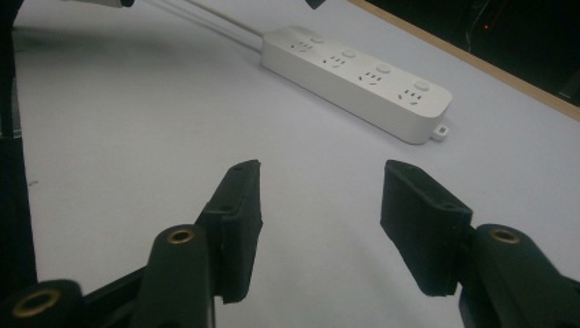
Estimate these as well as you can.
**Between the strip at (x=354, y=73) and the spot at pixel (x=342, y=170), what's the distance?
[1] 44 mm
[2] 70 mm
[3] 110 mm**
[3] 110 mm

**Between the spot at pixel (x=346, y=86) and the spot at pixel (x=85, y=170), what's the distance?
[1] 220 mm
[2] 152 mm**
[1] 220 mm

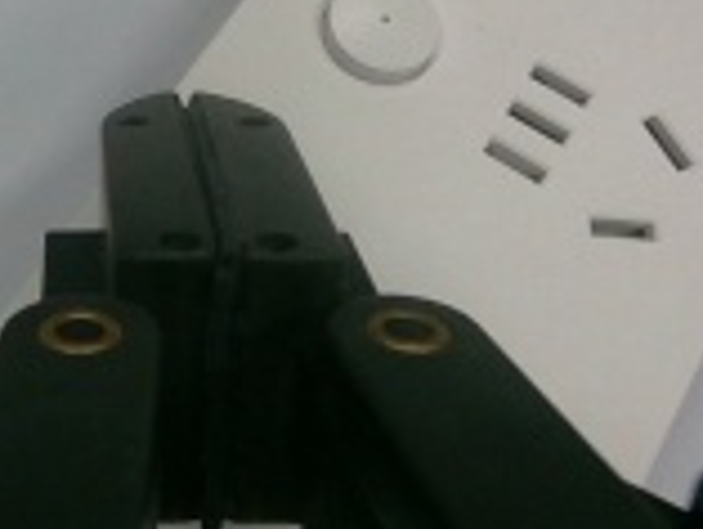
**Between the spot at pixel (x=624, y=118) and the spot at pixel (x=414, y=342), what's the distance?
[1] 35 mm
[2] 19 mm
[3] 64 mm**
[3] 64 mm

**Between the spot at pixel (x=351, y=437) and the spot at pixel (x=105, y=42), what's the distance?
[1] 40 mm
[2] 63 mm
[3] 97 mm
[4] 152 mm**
[3] 97 mm

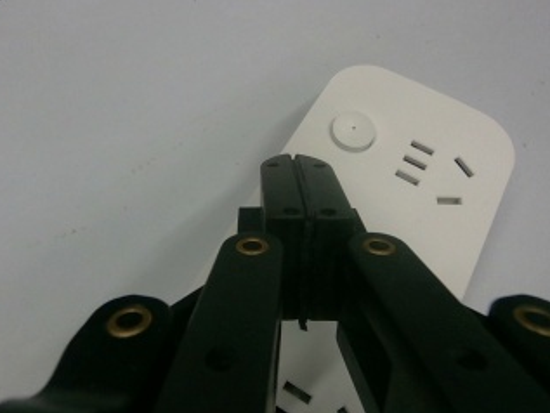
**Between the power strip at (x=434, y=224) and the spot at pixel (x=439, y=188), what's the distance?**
13 mm

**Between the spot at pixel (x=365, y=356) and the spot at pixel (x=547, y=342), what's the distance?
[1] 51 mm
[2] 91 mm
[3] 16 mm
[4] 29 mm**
[4] 29 mm

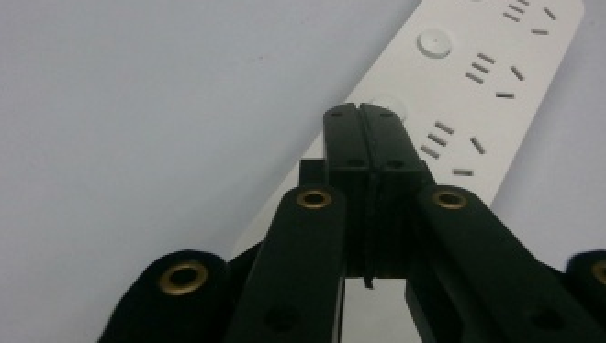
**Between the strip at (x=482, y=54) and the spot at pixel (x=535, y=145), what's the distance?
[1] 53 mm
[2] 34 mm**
[1] 53 mm

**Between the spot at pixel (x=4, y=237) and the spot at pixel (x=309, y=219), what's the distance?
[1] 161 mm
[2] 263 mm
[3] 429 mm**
[1] 161 mm

